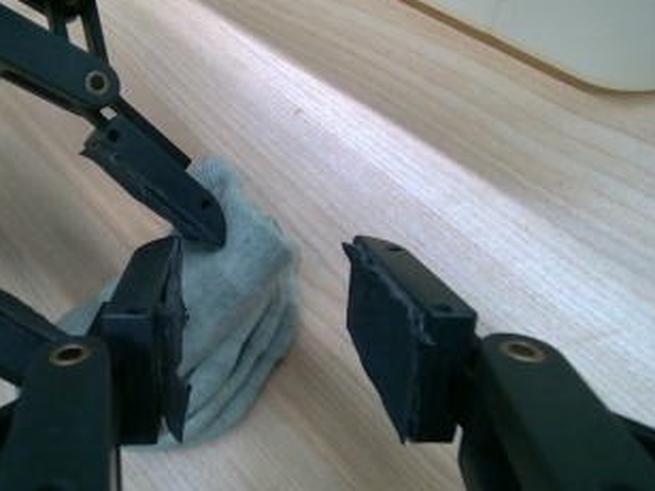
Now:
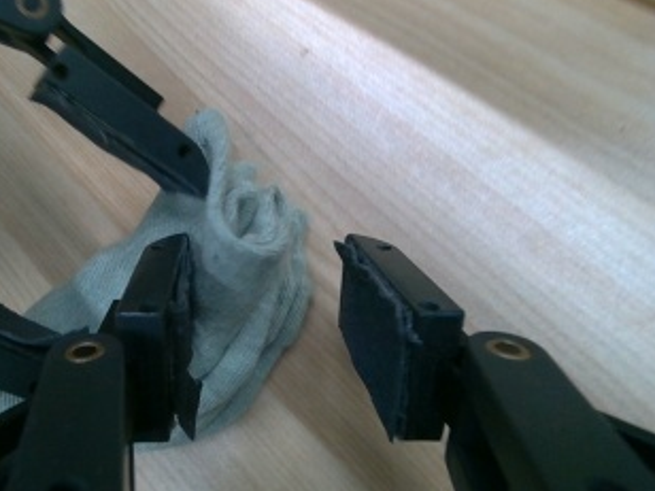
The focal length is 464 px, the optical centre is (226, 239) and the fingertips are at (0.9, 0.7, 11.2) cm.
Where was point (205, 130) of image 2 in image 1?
[213, 172]
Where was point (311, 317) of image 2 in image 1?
[300, 334]
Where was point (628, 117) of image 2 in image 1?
[563, 173]
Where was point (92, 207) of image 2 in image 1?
[109, 237]
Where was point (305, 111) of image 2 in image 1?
[298, 160]
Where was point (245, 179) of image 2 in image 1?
[247, 214]
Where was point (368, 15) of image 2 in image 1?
[352, 83]
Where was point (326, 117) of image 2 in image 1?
[316, 166]
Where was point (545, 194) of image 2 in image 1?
[498, 234]
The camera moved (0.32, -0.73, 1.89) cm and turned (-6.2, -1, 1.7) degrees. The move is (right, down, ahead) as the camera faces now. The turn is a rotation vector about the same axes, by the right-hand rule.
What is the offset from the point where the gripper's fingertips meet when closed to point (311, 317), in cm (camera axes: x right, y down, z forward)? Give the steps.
In image 1: (300, 334)
Lens distortion: small
Corrected for the turn = (300, 334) rotated by (6.2, 1, -1.7) degrees = (309, 281)
Shift in y = 281 − 317 = -36 px
Pixels from centre = 281 − 239 = 42 px
Depth = (focal length × move down − pixels from centre × move ahead) ÷ shift = (464 × (-0.73) − 42 × 1.89) ÷ (-36) = (-338.72 − 79.38) ÷ (-36) = -418.1 ÷ (-36) = 11.6 cm
Right of the camera = (x − centre x) × depth ÷ focal length = (311 − 226) × 11.6 ÷ 464 = 2.1 cm
Down from the camera = (y − centre y) × depth ÷ focal length = (317 − 239) × 11.6 ÷ 464 = 1.9 cm
From the fingertips = (right, down, depth) − fingertips = (2.1, 1.9, 11.6) − (0.9, 0.7, 11.2) = (1.2, 1.2, 0.4) cm
Is that point where the fingertips would close? maybe
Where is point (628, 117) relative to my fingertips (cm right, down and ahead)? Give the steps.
In image 1: (563, 173)
Lens distortion: small
Corrected for the turn = (563, 173) rotated by (6.2, 1, -1.7) degrees = (581, 109)
Shift in x = 581 − 628 = -47 px
Pixels from centre = 581 − 226 = 355 px
Depth = (focal length × move right − pixels from centre × move ahead) ÷ shift = (464 × 0.32 − 355 × 1.89) ÷ (-47) = (148.48 − 670.95) ÷ (-47) = -522.47 ÷ (-47) = 11.1 cm
Right of the camera = (x − centre x) × depth ÷ focal length = (628 − 226) × 11.1 ÷ 464 = 9.6 cm
Down from the camera = (y − centre y) × depth ÷ focal length = (117 − 239) × 11.1 ÷ 464 = -2.9 cm
From the fingertips = (right, down, depth) − fingertips = (9.6, -2.9, 11.1) − (0.9, 0.7, 11.2) = (8.7, -3.6, -0.1) cm
Is that point where the fingertips would close? no
